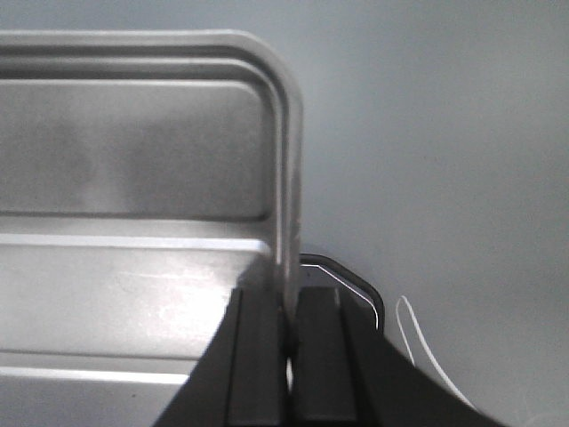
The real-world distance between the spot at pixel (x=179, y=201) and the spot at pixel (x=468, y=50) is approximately 40 inches.
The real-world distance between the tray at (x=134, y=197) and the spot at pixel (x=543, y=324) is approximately 45 inches.
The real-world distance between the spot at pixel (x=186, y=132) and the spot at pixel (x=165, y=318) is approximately 2 inches.
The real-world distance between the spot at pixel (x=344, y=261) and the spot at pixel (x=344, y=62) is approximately 18 inches.
